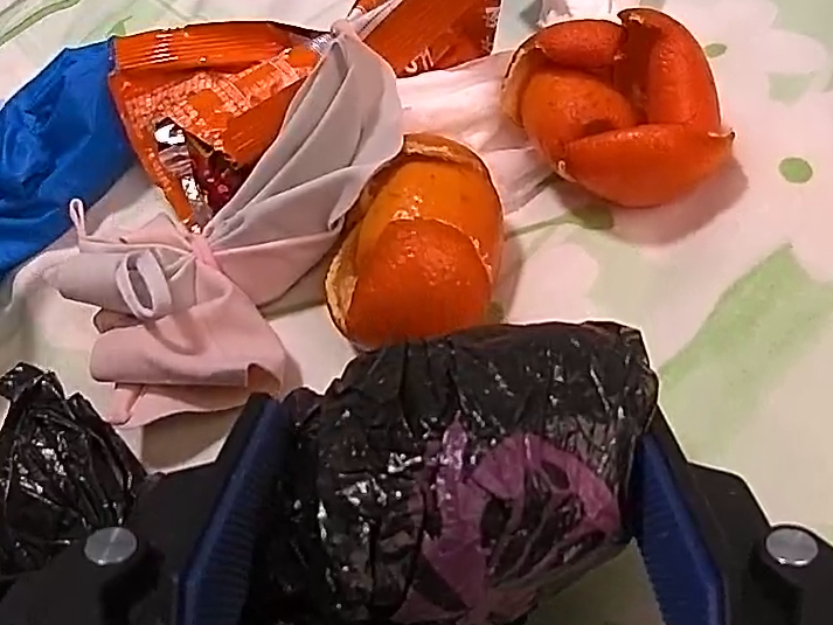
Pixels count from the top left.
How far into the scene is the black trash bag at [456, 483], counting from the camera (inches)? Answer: Roughly 3.6in.
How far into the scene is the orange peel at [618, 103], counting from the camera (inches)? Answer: Roughly 7.2in.
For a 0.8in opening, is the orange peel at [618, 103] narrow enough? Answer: No.
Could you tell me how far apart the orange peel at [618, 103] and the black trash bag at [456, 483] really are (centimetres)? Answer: About 12.2cm apart.
